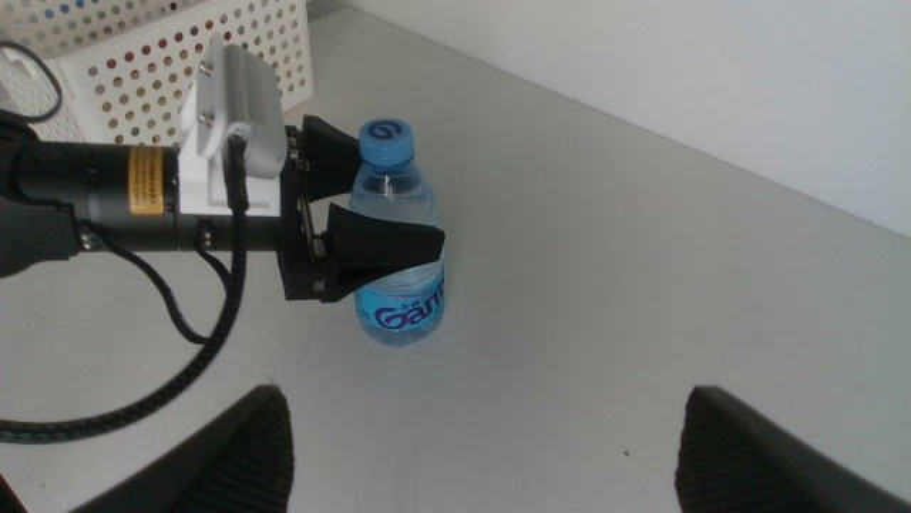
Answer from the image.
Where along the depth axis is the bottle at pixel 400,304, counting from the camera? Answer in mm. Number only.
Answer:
427
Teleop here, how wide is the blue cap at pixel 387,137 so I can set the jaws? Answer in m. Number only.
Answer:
0.030
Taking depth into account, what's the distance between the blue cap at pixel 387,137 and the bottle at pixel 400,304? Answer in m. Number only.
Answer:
0.117
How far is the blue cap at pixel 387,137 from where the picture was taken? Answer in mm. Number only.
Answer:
364
